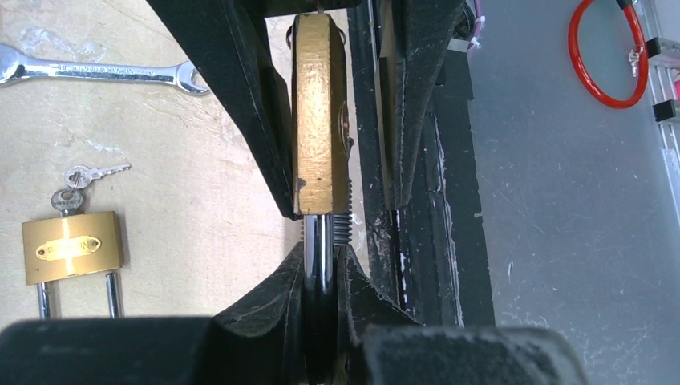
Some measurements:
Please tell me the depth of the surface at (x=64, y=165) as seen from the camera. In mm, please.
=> 273mm.
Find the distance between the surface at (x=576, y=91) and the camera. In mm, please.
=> 517mm.
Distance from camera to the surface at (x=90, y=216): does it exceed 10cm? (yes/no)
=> Yes.
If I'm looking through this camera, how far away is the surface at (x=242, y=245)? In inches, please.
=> 12.2in.
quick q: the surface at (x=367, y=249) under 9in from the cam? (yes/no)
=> No.
